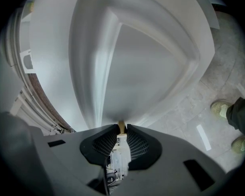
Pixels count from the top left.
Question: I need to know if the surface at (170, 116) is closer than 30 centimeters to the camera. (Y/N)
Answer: N

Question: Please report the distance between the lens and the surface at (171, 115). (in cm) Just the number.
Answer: 51.4

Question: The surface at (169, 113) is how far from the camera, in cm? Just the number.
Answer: 54.5

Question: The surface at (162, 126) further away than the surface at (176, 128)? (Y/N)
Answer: Y

